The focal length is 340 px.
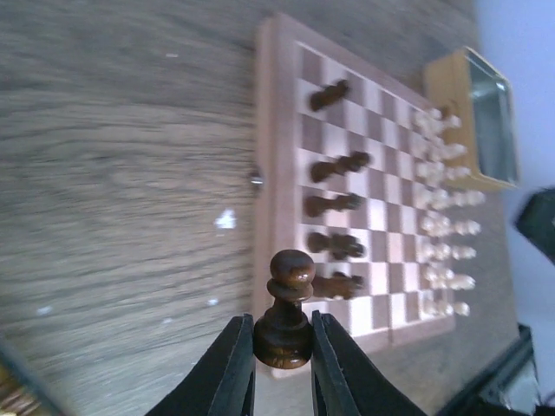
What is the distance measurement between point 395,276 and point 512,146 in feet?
1.25

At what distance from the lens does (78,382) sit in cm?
18.3

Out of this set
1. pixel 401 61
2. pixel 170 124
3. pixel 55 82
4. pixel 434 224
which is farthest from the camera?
pixel 401 61

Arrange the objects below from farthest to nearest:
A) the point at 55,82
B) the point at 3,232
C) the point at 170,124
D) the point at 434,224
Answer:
1. the point at 434,224
2. the point at 170,124
3. the point at 55,82
4. the point at 3,232

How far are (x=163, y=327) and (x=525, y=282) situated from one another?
729 mm

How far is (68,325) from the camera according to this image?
18.3 cm

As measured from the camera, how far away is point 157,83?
23.1cm

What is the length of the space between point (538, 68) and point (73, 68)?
78.5 cm

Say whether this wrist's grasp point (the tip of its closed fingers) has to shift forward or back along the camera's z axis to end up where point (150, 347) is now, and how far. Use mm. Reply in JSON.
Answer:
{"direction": "forward", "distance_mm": 114}

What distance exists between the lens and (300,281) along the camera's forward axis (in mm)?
81

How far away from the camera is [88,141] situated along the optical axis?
19.9cm

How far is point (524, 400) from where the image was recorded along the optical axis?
60.2 centimetres

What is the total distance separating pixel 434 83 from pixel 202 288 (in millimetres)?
435

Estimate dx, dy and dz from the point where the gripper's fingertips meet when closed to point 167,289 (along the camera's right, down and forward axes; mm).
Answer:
(-74, 17, 126)

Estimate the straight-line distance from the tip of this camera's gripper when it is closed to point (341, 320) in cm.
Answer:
20.6

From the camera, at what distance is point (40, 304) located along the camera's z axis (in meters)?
0.18

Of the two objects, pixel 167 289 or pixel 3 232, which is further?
pixel 167 289

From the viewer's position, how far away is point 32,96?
184 millimetres

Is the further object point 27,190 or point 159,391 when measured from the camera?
point 159,391

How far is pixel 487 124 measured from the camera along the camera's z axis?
1.925ft

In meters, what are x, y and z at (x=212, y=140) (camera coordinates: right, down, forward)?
(-0.051, -0.052, 0.254)

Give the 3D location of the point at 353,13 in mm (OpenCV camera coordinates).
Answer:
(85, -231, 393)

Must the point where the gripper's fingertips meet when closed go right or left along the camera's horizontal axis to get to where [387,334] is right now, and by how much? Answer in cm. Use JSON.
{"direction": "right", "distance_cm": 10.2}

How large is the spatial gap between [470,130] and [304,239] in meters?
0.31

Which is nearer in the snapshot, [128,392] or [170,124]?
[128,392]

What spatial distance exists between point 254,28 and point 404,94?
0.652 feet

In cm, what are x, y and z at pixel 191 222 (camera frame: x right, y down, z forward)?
(-6.2, 0.8, 23.6)
